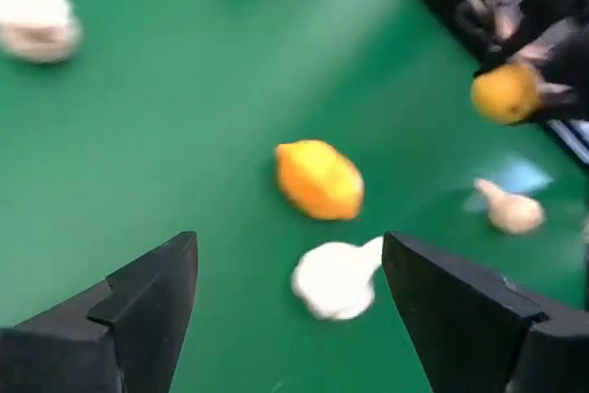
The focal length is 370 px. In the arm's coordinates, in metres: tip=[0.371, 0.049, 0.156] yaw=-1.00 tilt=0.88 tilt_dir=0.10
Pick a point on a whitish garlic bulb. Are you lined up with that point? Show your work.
Whitish garlic bulb: at (336, 280)
Going straight down, the gripper lands at: (155, 307)
Error right in the picture ≈ 0.115 m
Error up in the picture ≈ 0.020 m
Picture right, in the arm's axes = (cos(yaw), sin(yaw)) = (cos(-1.00), sin(-1.00)) = (0.540, -0.841)
Picture up, in the arm's axes = (-sin(yaw), cos(yaw)) = (0.841, 0.540)
Move = error right × picture right + error up × picture up = 0.115 × (0.540, -0.841) + 0.020 × (0.841, 0.540) = (0.079, -0.086) m
Target = tip + move = (0.371, 0.049) + (0.079, -0.086) = (0.450, -0.037) m
Length of the move = √(0.079² + (-0.086)²) = 0.117 m
Lined up (within 0.02 m)? 0.117 ≥ 0.02, so no
